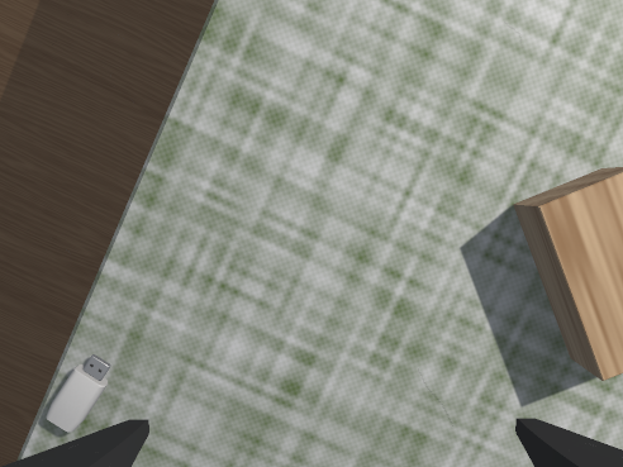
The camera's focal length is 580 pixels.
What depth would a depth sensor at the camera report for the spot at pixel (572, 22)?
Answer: 0.208 m
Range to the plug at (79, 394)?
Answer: 0.218 m
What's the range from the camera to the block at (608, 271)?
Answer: 0.187 m
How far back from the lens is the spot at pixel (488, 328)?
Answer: 0.218 m
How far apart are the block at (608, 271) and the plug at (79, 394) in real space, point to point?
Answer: 0.195 m
